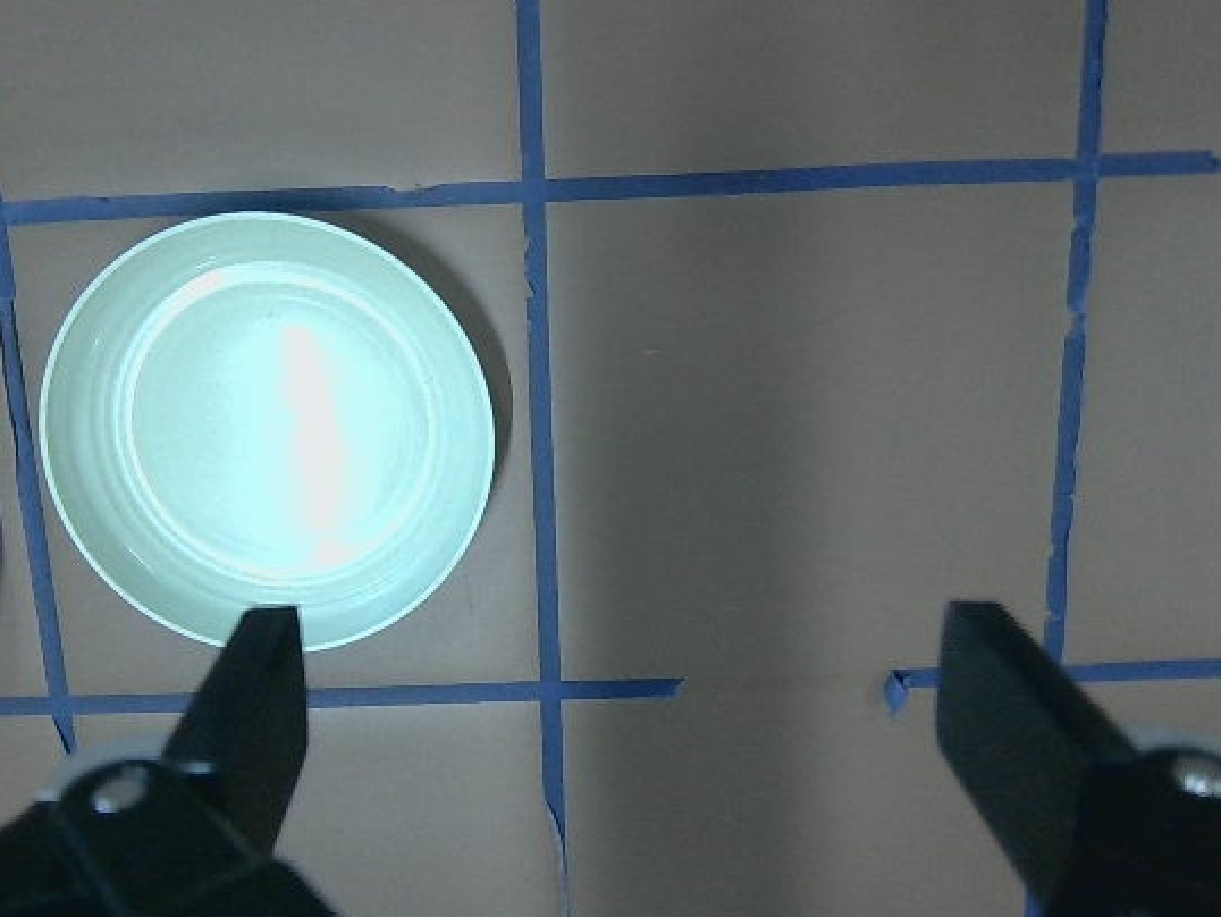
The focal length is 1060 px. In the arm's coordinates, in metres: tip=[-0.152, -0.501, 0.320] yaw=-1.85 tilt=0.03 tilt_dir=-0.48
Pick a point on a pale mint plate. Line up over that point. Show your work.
Pale mint plate: at (266, 432)
Going straight down, the gripper lands at: (580, 342)
Gap right in the image ≈ -0.142 m
Gap up in the image ≈ -0.038 m
Image right, in the arm's axes = (cos(yaw), sin(yaw)) = (cos(-1.85), sin(-1.85)) = (-0.276, -0.961)
Image up, in the arm's axes = (-sin(yaw), cos(yaw)) = (0.961, -0.276)
Move = gap right × image right + gap up × image up = -0.142 × (-0.276, -0.961) + (-0.038) × (0.961, -0.276) = (0.003, 0.147) m
Target = tip + move = (-0.152, -0.501) + (0.003, 0.147) = (-0.149, -0.354) m
Length of the move = √(0.003² + 0.147²) = 0.147 m
Lined up before the move (within 0.02 m)? 0.147 ≥ 0.02, so no
